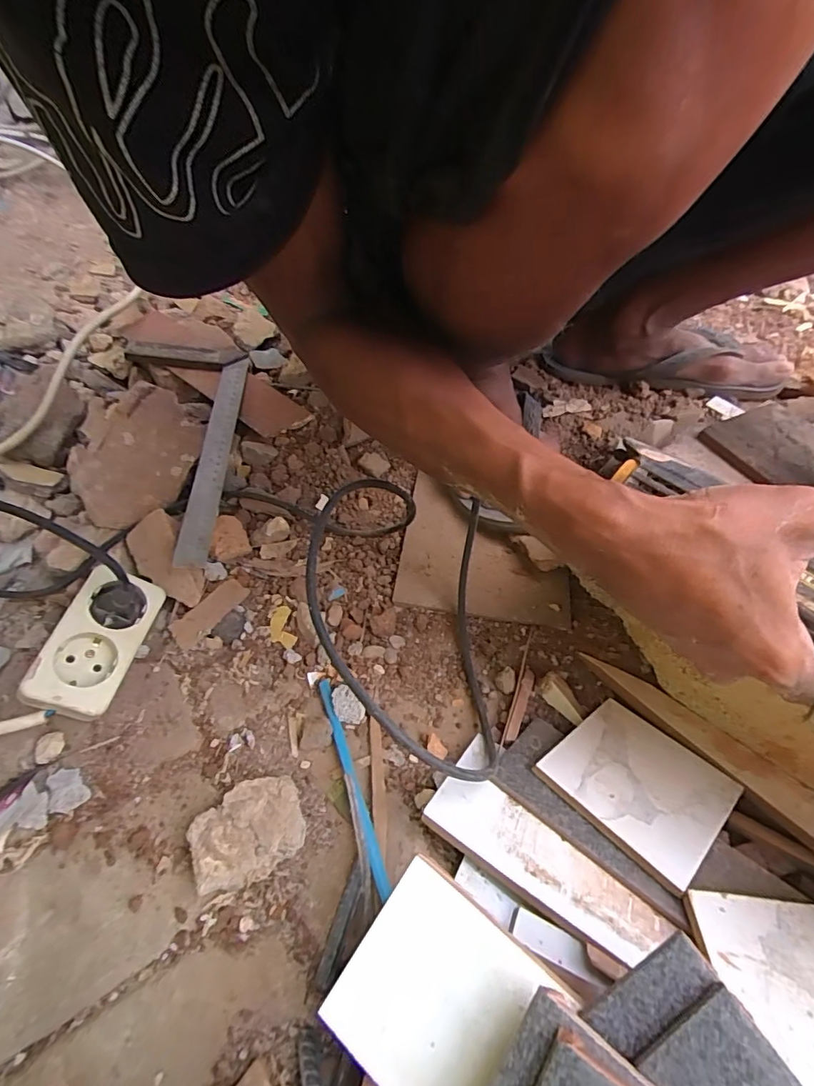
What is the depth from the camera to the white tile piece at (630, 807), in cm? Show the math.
Edges: (574, 728), (711, 848)
Physical size across the line of sight ≈ 11.4 cm
Size in pixels = √((711 − 574)² + (848 − 728)²) = 182 px
Focal length ≈ 480 px
Distance from the camera = focal length × physical size / size in pixels = 480 × 11.4 / 182 = 30.1 cm
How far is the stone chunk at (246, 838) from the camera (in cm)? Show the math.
Edges: (189, 853), (306, 820)
Physical size across the line of sight ≈ 7.7 cm
Size in pixels = √((306 − 189)² + (853 − 820)²) = 122 px
Distance from the camera = focal length × physical size / size in pixels = 480 × 7.7 / 122 = 30.3 cm
